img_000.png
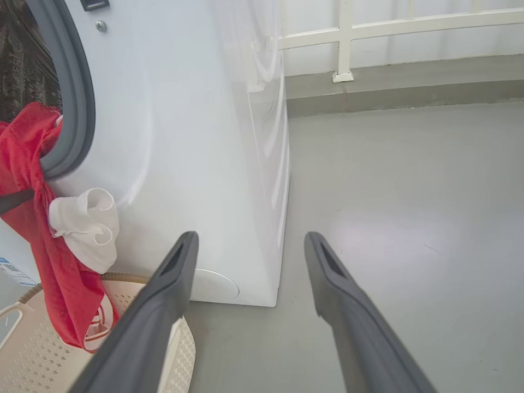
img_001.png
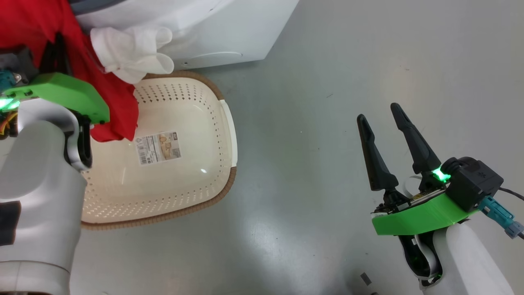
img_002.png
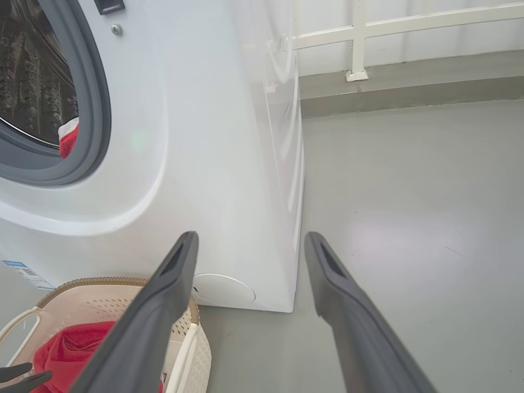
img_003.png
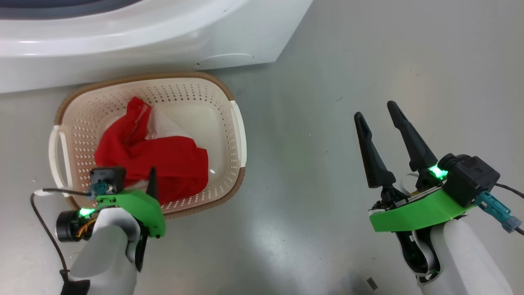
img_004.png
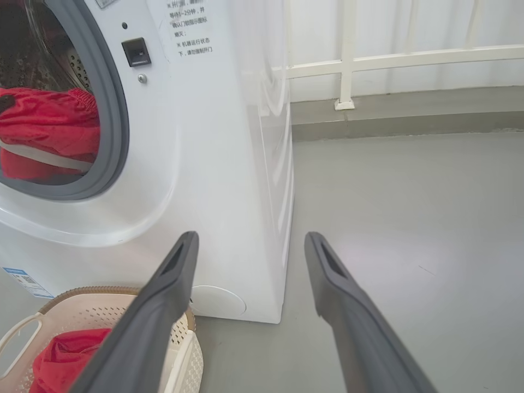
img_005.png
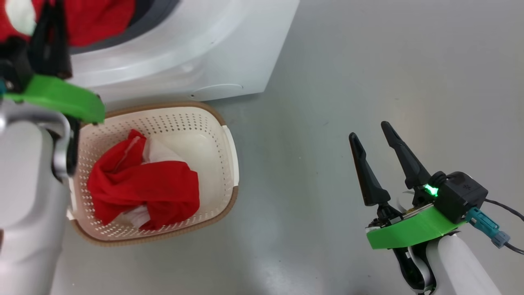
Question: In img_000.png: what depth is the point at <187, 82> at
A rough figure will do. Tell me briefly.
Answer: Close to 19 centimeters.

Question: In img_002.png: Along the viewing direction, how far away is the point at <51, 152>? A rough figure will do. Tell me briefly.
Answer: Looks like 37 centimeters.

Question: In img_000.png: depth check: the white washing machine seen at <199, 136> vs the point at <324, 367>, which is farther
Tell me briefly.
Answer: The point at <324, 367>, I'd say.

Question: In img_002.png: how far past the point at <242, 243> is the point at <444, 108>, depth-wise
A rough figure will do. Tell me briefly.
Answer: Close to 47 centimeters.

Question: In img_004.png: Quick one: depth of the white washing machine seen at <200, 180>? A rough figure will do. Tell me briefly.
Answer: Somewhere near 27 centimeters.

